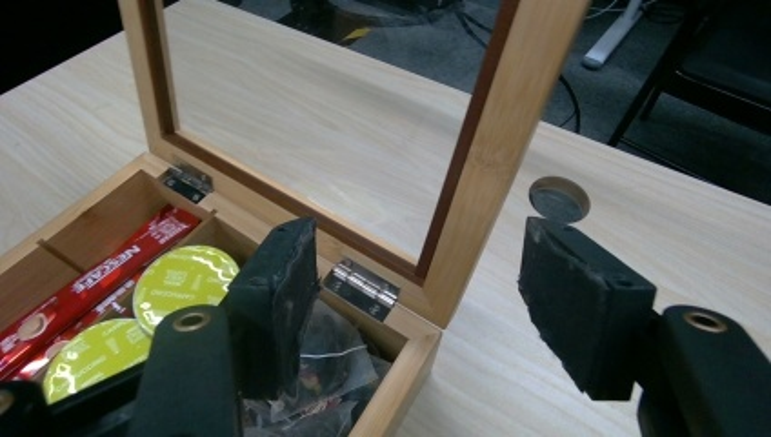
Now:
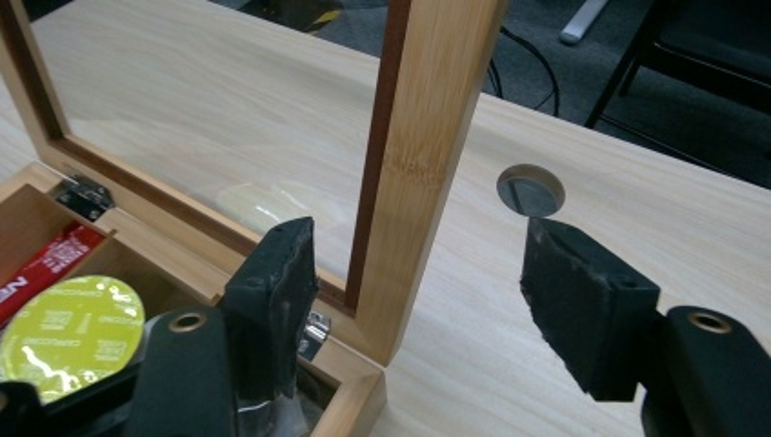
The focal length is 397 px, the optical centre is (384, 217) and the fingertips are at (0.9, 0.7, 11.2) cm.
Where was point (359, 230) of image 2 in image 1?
[438, 211]
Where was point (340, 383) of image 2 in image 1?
[408, 339]
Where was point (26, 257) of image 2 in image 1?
[132, 231]
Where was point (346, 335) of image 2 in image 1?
[412, 302]
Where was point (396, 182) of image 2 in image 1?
[475, 173]
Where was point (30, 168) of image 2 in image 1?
[142, 157]
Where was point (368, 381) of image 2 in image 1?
[430, 339]
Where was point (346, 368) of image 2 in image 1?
[412, 328]
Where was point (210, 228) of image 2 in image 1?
[301, 211]
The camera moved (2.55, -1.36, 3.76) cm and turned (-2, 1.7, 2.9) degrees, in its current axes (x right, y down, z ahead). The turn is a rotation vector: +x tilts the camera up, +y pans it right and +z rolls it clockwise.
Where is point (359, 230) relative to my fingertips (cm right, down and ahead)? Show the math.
Match in image 1: (438, 211)
Lens distortion: small
Corrected for the turn = (438, 211) rotated by (2, -1.7, -2.9) degrees = (425, 195)
Parallax in x = 425 - 359 = 66 px
Pixels from centre = 425 - 384 = 41 px
Depth = (focal length · move right - pixels from centre · move ahead) / parallax = (397 · 2.55 - 41 · 3.76) / 66 = (1012.35 - 154.16) / 66 = 858.19 / 66 = 13.0 cm
Right of the camera = (x - centre x) · depth / focal length = (359 - 384) · 13.0 / 397 = -0.8 cm
Down from the camera = (y - centre y) · depth / focal length = (230 - 217) · 13.0 / 397 = 0.4 cm
Offset = (right, down, depth) - fingertips = (-0.8, 0.4, 13.0) - (0.9, 0.7, 11.2) = (-1.7, -0.3, 1.8) cm
Is that point where the fingertips would close? no
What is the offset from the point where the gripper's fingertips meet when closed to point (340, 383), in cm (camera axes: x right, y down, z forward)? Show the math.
Match in image 1: (408, 339)
Lens distortion: small
Corrected for the turn = (408, 339) rotated by (2, -1.7, -2.9) degrees = (402, 323)
Parallax in x = 402 - 340 = 62 px
Pixels from centre = 402 - 384 = 18 px
Depth = (focal length · move right - pixels from centre · move ahead) / parallax = (397 · 2.55 - 18 · 3.76) / 62 = (1012.35 - 67.68) / 62 = 944.67 / 62 = 15.2 cm
Right of the camera = (x - centre x) · depth / focal length = (340 - 384) · 15.2 / 397 = -1.7 cm
Down from the camera = (y - centre y) · depth / focal length = (383 - 217) · 15.2 / 397 = 6.4 cm
Offset = (right, down, depth) - fingertips = (-1.7, 6.4, 15.2) - (0.9, 0.7, 11.2) = (-2.6, 5.7, 4.0) cm
Is that point where the fingertips would close? no
